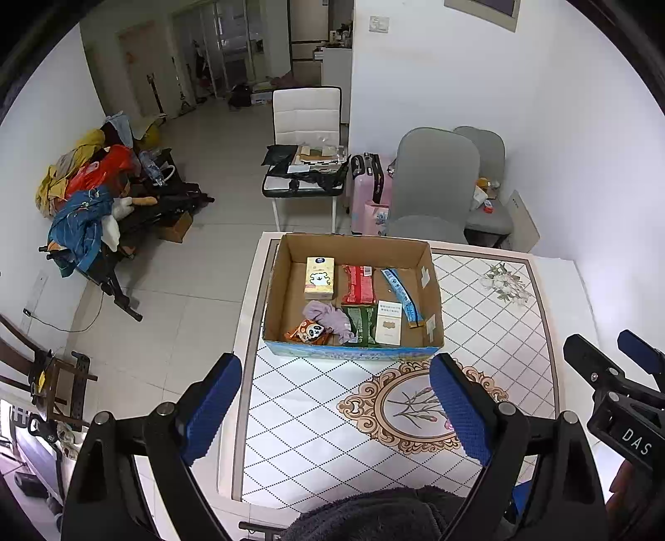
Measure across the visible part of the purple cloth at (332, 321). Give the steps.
Real span ≈ 11.8 cm
Opposite edges: (308, 303), (354, 337)
Span in the image = √((354 - 308)² + (337 - 303)²) = 57 px
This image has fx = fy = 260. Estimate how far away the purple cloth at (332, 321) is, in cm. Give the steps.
Distance = focal length · real span / span in the image = 260 · 11.8 / 57 = 53.8 cm
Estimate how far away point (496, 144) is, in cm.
105.6
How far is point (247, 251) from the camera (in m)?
1.545
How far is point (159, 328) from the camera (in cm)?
126.6
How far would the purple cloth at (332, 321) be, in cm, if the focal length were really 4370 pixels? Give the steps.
Distance = focal length · real span / span in the image = 4370 · 11.8 / 57 = 904.7 cm
